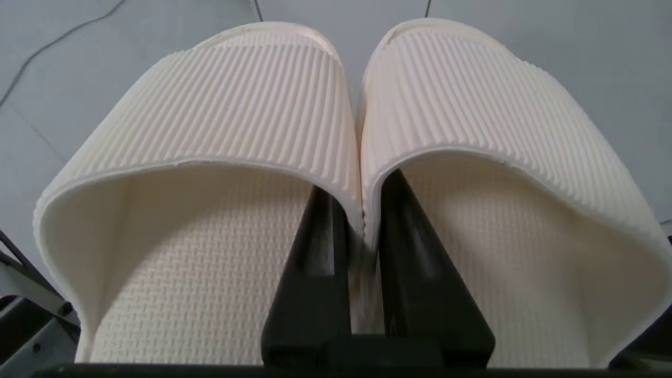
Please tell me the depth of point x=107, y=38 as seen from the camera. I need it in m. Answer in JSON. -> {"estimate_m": 1.005}
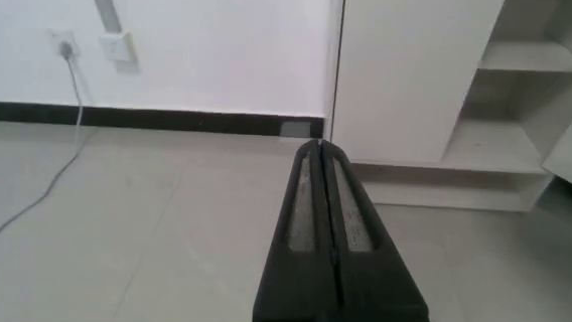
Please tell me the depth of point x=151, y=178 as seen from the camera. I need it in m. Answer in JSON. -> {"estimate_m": 0.915}
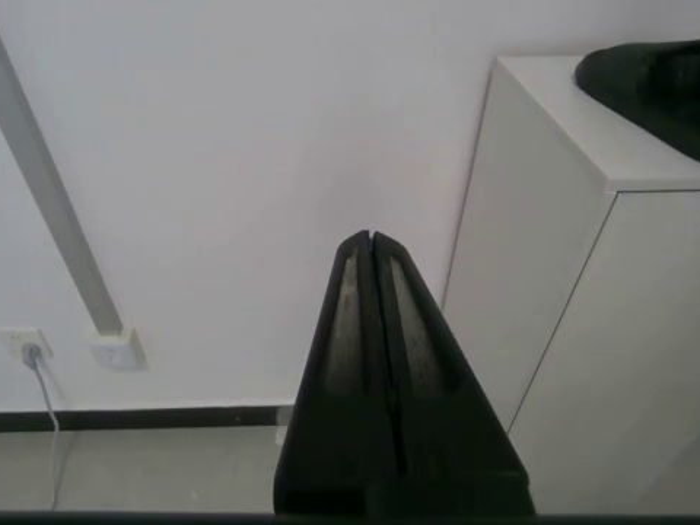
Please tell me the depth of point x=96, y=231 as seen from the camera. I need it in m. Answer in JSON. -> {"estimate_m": 0.691}
